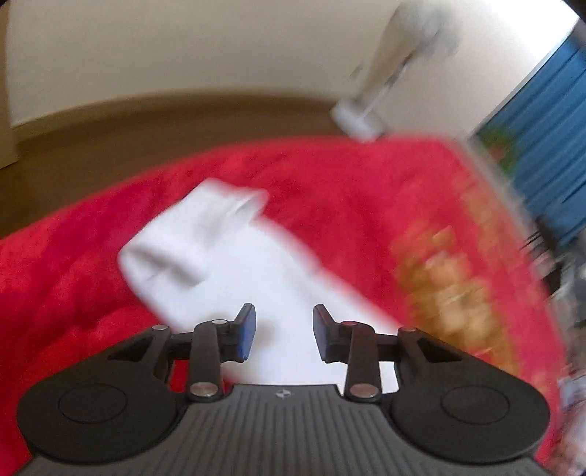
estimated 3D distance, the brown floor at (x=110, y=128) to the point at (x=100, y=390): 119.9cm
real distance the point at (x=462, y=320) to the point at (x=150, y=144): 114.9cm
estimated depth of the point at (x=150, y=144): 95.1cm
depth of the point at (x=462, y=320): 38.2cm
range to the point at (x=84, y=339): 14.3cm
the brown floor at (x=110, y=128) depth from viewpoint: 88.9cm
